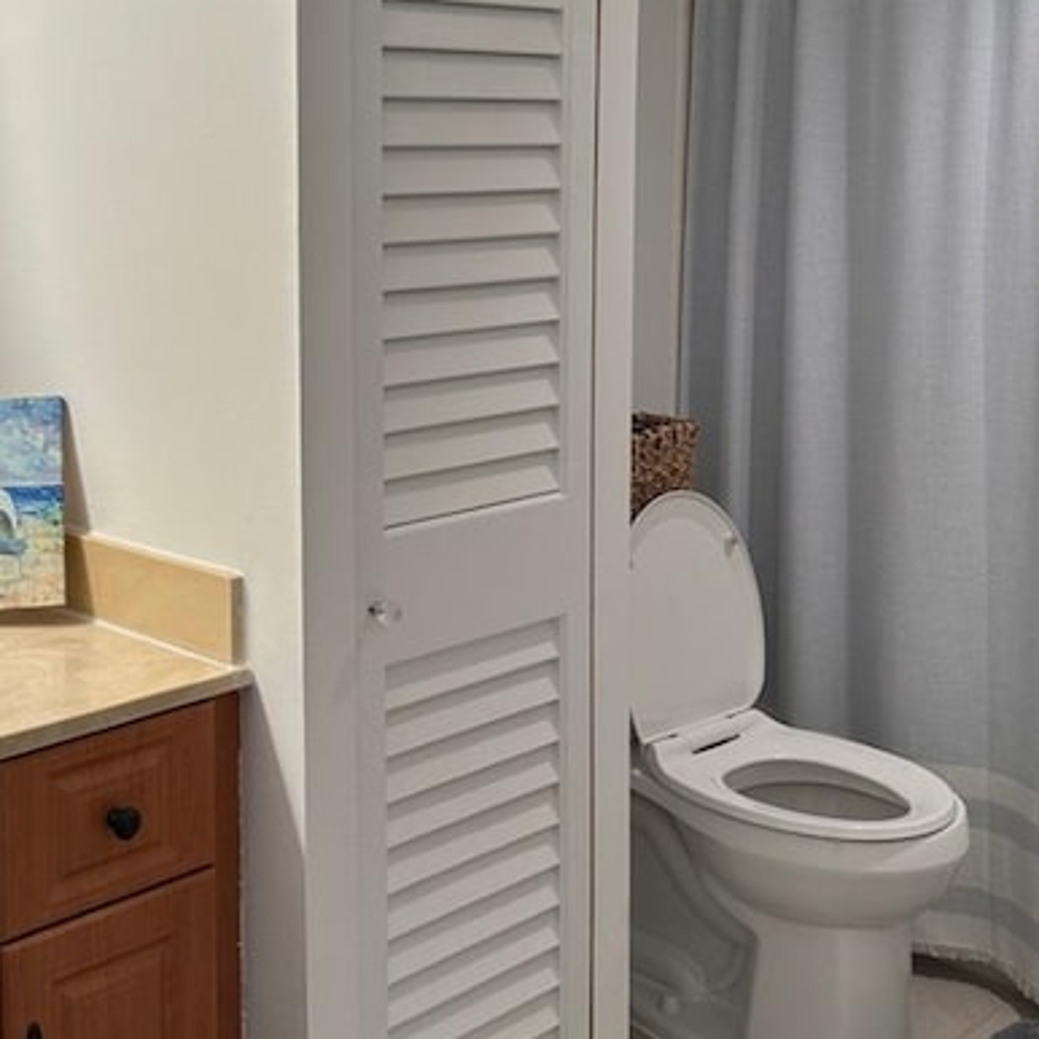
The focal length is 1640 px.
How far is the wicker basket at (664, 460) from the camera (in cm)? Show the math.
Opposite edges: (638, 413), (634, 521)
Physical size: about 18.2 cm
Size in pixels = sqrt((638 - 634)^2 + (521 - 413)^2) = 108 px
Depth = focal length * physical size / size in pixels = 1640 * 18.2 / 108 = 276.4 cm
